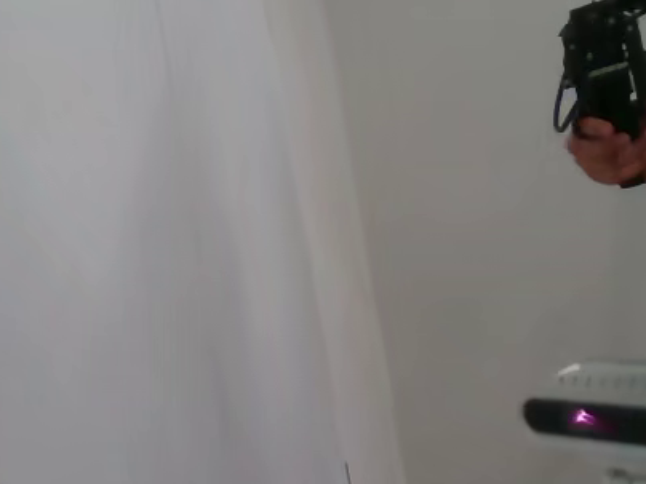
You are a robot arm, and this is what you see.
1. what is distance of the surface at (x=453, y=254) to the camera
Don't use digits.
One hundred fifty-seven centimetres
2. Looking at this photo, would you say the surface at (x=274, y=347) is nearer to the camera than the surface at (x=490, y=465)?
Yes
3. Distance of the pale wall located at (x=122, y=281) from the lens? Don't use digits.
Seventy-eight centimetres
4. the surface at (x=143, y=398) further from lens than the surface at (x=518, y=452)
No
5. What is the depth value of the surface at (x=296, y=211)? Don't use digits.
One hundred twenty-seven centimetres
